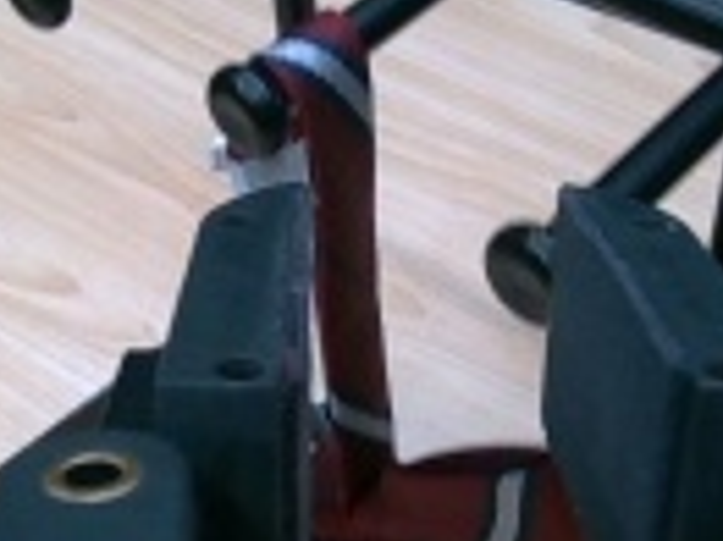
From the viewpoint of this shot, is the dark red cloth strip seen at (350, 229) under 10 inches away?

Yes

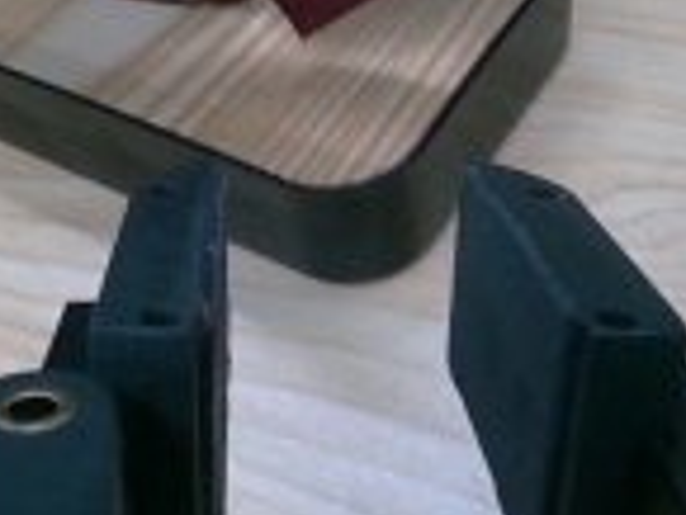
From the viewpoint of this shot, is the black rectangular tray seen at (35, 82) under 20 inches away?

Yes

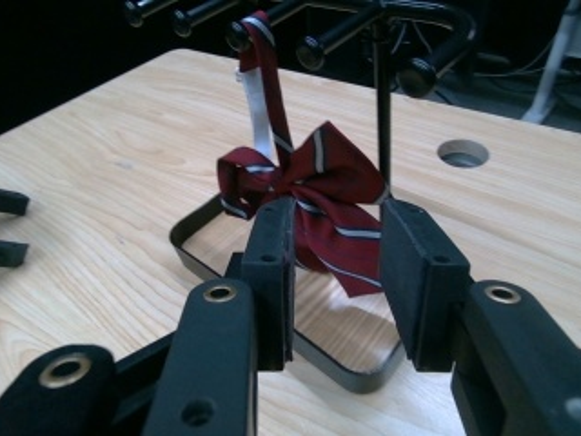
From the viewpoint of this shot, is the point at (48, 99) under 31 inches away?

No

